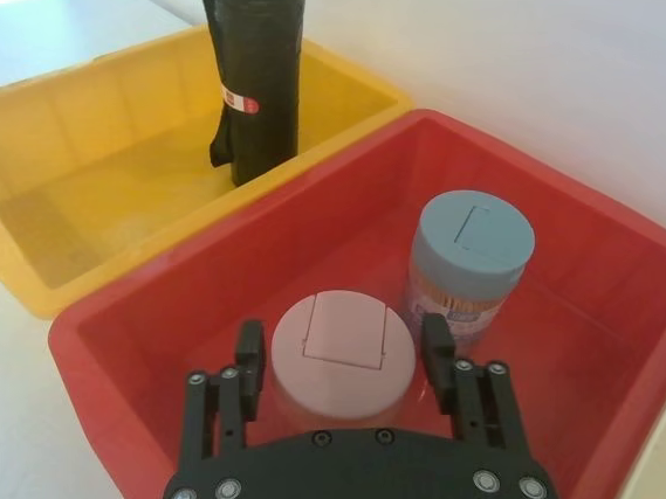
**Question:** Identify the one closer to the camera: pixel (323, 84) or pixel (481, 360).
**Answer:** pixel (481, 360)

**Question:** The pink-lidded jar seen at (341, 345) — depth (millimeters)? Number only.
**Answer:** 163

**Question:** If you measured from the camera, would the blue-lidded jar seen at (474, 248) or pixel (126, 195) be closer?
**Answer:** blue-lidded jar seen at (474, 248)

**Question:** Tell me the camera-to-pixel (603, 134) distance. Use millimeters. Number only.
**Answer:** 264

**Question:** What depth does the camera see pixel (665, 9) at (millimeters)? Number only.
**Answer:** 216

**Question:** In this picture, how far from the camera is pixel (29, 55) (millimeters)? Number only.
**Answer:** 423

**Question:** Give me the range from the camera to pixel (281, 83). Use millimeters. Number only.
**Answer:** 255

